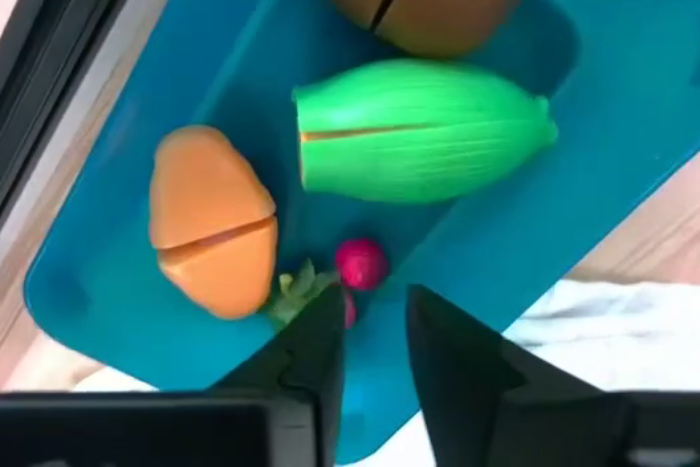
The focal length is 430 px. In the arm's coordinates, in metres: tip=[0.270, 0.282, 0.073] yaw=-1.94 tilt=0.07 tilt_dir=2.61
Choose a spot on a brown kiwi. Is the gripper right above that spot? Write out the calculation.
Brown kiwi: at (420, 16)
Going straight down, the gripper lands at: (369, 197)
Gap right in the picture ≈ 0.011 m
Gap up in the picture ≈ 0.069 m
Picture right, in the arm's axes = (cos(yaw), sin(yaw)) = (cos(-1.94), sin(-1.94)) = (-0.361, -0.933)
Picture up, in the arm's axes = (-sin(yaw), cos(yaw)) = (0.933, -0.361)
Move = gap right · picture right + gap up · picture up = 0.011 · (-0.361, -0.933) + 0.069 · (0.933, -0.361) = (0.060, -0.035) m
New position = tip + move = (0.270, 0.282) + (0.060, -0.035) = (0.330, 0.247) m
Length of the move = √(0.060² + (-0.035)²) = 0.069 m
Lined up (within 0.02 m)? 0.069 ≥ 0.02, so no
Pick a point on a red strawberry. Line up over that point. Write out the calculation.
Red strawberry: at (361, 260)
Going straight down, the gripper lands at: (369, 197)
Gap right in the picture ≈ -0.004 m
Gap up in the picture ≈ -0.023 m
Picture right, in the arm's axes = (cos(yaw), sin(yaw)) = (cos(-1.94), sin(-1.94)) = (-0.361, -0.933)
Picture up, in the arm's axes = (-sin(yaw), cos(yaw)) = (0.933, -0.361)
Move = gap right · picture right + gap up · picture up = -0.004 · (-0.361, -0.933) + (-0.023) · (0.933, -0.361) = (-0.020, 0.012) m
New position = tip + move = (0.270, 0.282) + (-0.020, 0.012) = (0.250, 0.294) m
Length of the move = √((-0.020)² + 0.012²) = 0.023 m
Lined up to begin with (within 0.02 m)? 0.023 ≥ 0.02, so no
